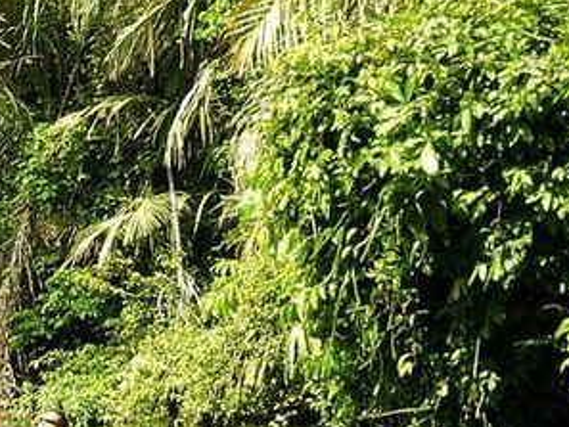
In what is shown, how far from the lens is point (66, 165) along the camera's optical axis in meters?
26.8

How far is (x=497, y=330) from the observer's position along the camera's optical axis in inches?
367

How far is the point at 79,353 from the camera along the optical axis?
26610 millimetres

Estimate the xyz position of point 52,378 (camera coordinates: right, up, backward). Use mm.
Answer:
(-3187, -2265, -26653)

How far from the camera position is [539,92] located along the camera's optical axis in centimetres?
873

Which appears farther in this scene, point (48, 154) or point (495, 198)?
point (48, 154)

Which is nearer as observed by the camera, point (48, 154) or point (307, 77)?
point (307, 77)

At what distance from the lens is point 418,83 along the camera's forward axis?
8.98 meters

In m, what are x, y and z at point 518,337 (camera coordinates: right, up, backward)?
(1.13, -0.60, -9.41)

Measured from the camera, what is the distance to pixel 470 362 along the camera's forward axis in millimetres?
9395

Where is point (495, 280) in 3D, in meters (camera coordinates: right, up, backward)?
(0.97, -0.31, -8.95)

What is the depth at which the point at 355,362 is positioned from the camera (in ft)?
31.9

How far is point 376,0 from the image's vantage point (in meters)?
14.2

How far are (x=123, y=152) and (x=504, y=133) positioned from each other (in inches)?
741

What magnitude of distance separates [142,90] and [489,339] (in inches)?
705

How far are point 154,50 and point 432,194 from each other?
16.4m

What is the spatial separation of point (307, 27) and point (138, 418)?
13.0 m

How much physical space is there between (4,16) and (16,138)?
1.83 metres

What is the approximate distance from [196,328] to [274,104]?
1467 centimetres

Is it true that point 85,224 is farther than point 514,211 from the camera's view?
Yes

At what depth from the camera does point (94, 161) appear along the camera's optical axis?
91.0ft
